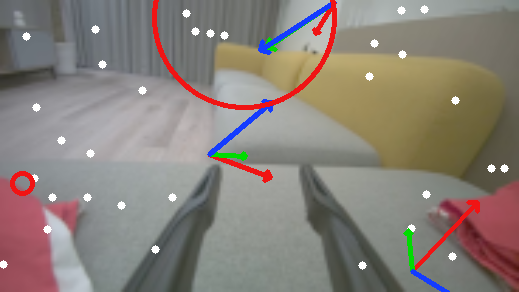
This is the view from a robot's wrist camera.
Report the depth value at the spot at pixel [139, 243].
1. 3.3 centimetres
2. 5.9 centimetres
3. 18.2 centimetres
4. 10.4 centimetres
3. 18.2 centimetres
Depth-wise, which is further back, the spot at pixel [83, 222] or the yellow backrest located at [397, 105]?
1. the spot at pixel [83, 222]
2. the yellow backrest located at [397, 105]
2. the yellow backrest located at [397, 105]
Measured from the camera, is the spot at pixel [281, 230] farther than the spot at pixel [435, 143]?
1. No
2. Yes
1. No
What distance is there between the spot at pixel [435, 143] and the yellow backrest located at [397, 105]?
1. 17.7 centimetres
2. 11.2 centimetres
1. 17.7 centimetres
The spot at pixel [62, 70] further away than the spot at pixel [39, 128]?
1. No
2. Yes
2. Yes
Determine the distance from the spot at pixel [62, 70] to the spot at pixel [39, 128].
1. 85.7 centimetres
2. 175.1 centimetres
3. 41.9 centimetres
2. 175.1 centimetres
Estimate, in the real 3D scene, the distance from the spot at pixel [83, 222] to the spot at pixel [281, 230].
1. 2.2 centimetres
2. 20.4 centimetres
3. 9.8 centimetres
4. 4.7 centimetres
2. 20.4 centimetres
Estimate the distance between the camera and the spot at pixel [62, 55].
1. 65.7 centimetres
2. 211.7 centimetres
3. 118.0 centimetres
2. 211.7 centimetres
